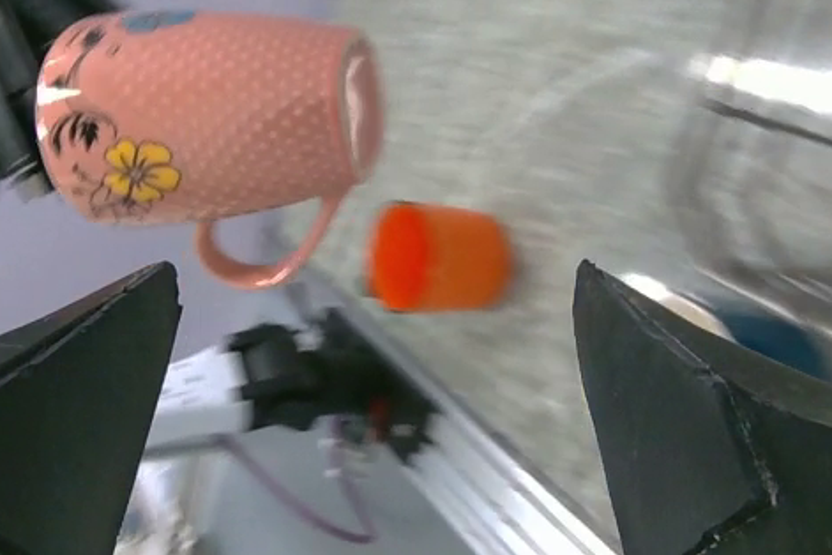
Of the orange mug located at (x=177, y=115) and the orange cup, the shallower in depth is the orange mug.
Measured along its longest side, the orange cup is about 12cm.
The Euclidean distance from the handle located at (x=244, y=274) to the orange mug located at (x=177, y=115) measures 8cm.
The breadth of the orange cup is about 8cm.
